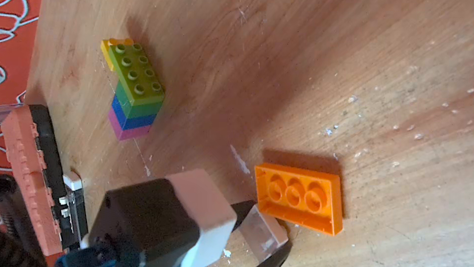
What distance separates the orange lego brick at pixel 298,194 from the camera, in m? Looks like 0.210 meters.
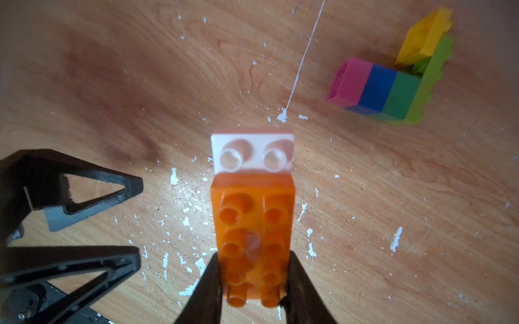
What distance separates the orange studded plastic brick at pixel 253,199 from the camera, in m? Looks like 0.071 meters.
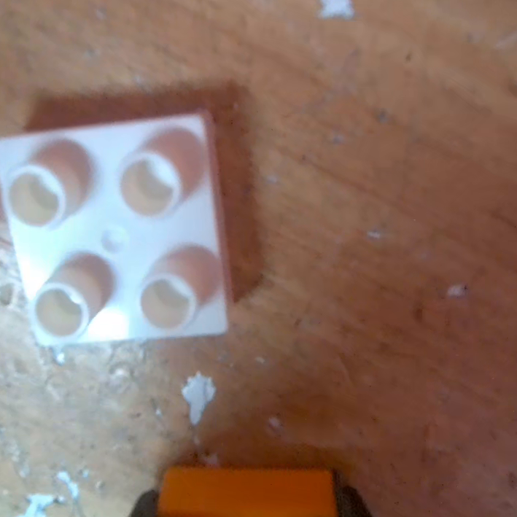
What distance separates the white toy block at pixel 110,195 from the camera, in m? Looks like 0.073 meters.
